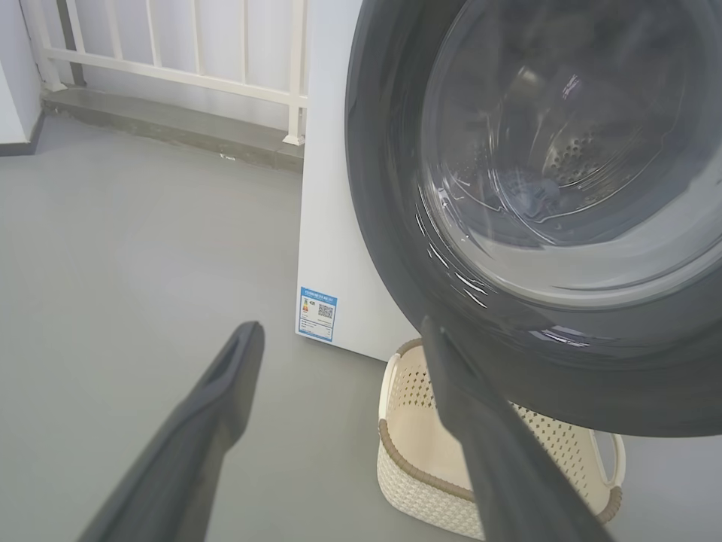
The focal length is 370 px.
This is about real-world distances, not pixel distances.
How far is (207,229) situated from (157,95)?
0.938 m

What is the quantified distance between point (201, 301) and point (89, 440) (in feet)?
1.088

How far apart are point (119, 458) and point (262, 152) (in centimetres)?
112.9

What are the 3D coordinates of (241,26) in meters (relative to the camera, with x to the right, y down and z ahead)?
(-0.408, -0.835, 1.257)

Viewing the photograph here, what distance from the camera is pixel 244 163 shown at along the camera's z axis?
4.719 feet

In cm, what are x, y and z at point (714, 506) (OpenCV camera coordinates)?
(57.5, 38.1, 54.6)

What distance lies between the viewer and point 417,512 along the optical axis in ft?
1.481

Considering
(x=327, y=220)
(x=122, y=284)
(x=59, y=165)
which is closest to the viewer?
(x=327, y=220)

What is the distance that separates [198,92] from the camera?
4.901 feet

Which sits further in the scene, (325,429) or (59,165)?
(59,165)

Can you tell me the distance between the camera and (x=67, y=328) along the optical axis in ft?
2.131

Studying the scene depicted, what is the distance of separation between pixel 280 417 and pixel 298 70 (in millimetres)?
1156

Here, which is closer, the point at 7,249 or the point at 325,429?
the point at 325,429

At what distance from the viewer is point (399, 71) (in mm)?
411

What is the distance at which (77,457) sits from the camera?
0.469 meters

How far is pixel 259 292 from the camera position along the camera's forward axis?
0.819 m

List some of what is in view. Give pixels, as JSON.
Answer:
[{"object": "glass", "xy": [587, 151]}]

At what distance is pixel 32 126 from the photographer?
4.270ft
